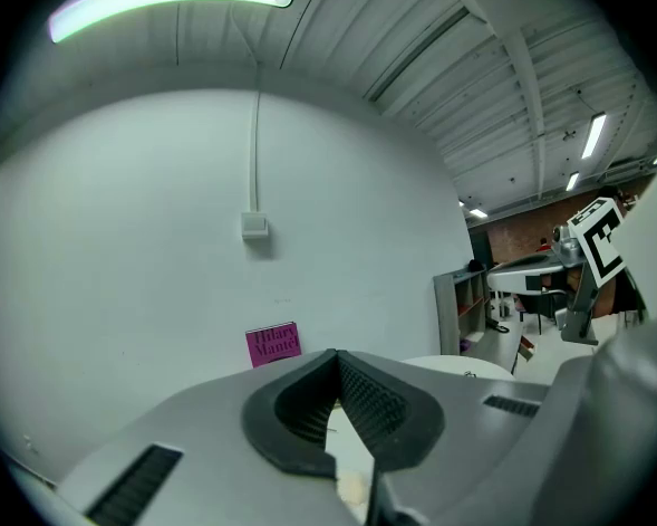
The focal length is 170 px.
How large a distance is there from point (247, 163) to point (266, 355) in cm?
70.1

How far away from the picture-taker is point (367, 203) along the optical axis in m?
0.820

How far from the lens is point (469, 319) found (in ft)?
3.861

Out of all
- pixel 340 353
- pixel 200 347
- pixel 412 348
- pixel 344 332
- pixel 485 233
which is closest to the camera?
pixel 340 353

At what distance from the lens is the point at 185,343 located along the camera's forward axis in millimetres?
397

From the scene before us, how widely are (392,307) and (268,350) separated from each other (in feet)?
1.922

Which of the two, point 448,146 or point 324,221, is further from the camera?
point 448,146

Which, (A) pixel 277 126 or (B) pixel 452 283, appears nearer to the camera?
(A) pixel 277 126

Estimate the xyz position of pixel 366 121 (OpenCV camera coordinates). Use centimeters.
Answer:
(26.4, -102.3, 99.7)

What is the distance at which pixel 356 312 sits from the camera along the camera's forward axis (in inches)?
26.73

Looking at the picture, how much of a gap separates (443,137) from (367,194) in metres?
1.795

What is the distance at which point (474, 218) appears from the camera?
12.632ft

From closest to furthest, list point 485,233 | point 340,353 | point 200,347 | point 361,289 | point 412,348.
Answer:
point 340,353 → point 200,347 → point 361,289 → point 412,348 → point 485,233

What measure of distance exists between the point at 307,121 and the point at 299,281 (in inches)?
33.30

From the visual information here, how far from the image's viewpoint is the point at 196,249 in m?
0.465

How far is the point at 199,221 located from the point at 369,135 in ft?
3.657

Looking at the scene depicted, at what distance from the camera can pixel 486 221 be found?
386.7cm

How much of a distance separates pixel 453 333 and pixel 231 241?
4.089ft

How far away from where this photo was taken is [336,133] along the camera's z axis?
82.8 cm

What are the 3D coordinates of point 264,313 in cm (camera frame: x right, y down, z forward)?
(-21.1, 16.5, 52.5)

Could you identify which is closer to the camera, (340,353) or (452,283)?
(340,353)

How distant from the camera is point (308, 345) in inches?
22.32

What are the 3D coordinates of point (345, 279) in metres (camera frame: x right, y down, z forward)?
(0.068, 0.069, 0.683)
